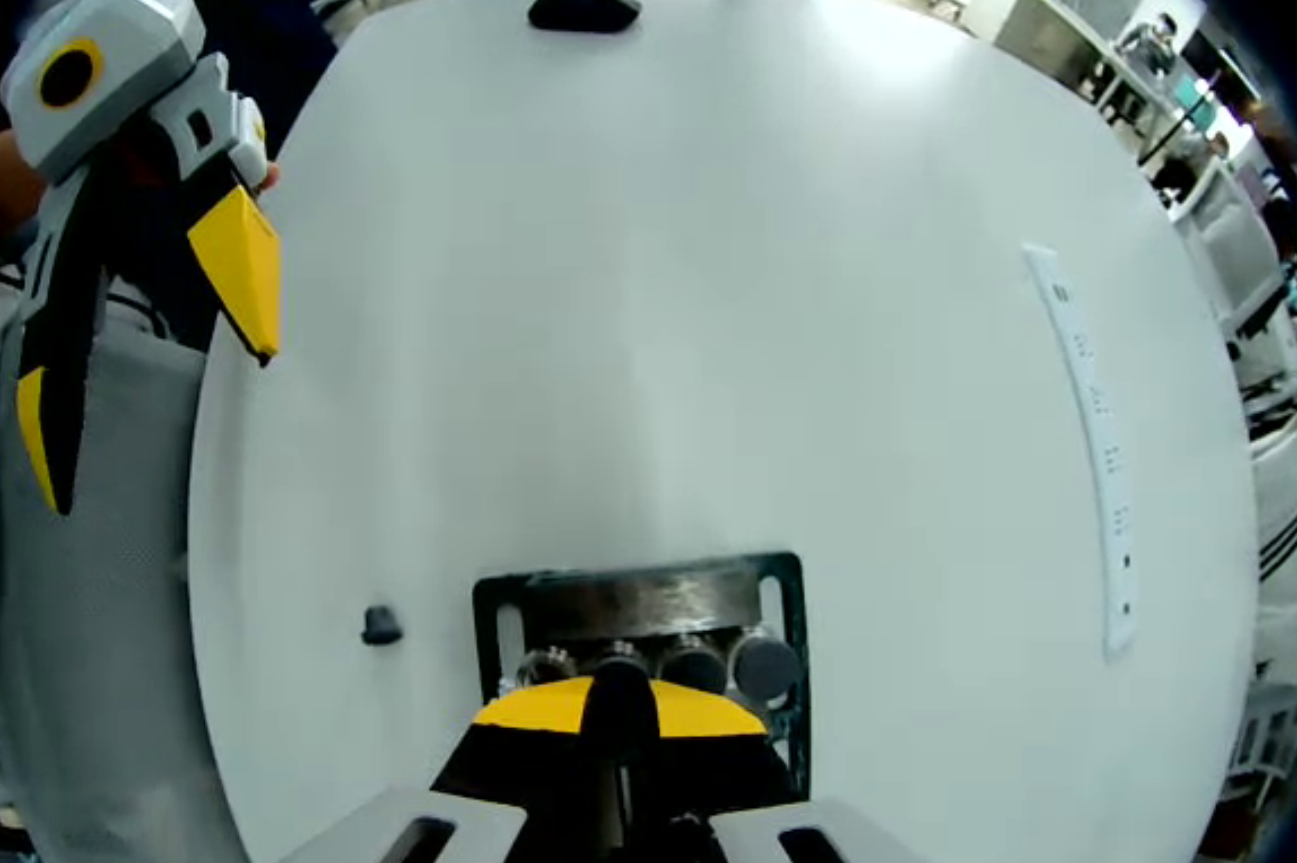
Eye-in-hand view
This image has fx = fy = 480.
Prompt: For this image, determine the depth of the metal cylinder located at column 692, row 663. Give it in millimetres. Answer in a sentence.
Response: The range from the camera to the metal cylinder located at column 692, row 663 is 126 mm.

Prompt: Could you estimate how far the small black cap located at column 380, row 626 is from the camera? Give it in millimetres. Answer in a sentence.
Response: The camera is separated from the small black cap located at column 380, row 626 by 180 mm.

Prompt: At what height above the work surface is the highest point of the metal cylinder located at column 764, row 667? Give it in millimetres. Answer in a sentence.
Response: The top of the metal cylinder located at column 764, row 667 is 67 mm above the work surface.

